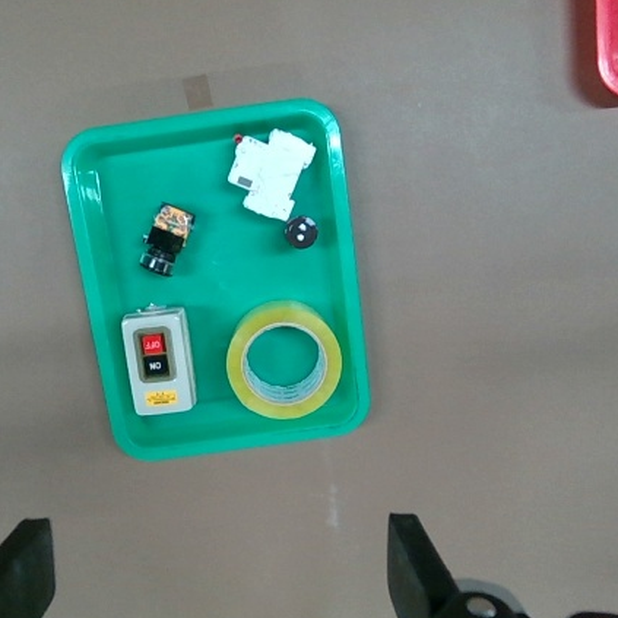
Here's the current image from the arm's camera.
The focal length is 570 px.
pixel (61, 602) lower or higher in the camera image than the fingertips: Lower
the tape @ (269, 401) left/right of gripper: Right
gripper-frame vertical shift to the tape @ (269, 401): Down by 0.058 metres
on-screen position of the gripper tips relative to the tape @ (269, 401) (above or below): Below
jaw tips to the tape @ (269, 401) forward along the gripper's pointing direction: 0.385 metres
